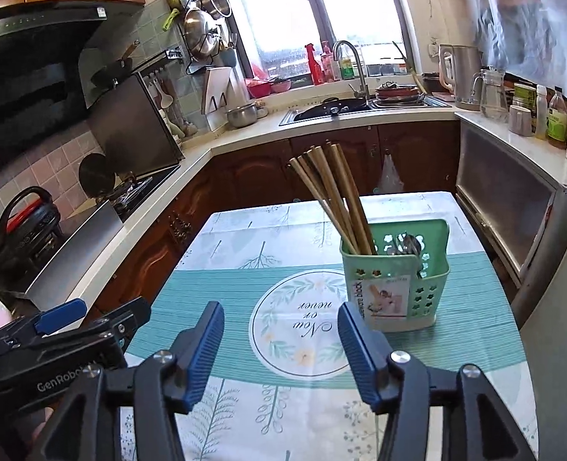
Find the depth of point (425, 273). 11.6 inches.
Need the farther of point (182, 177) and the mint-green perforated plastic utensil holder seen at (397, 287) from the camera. Point (182, 177).
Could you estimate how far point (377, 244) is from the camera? 11.6 inches.
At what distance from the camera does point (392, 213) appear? 20.5 inches.
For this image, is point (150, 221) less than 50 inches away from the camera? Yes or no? Yes.
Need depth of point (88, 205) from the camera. 34.2 inches.
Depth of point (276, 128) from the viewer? 39.7 inches.
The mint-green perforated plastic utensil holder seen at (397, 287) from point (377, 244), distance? 2.5 inches.
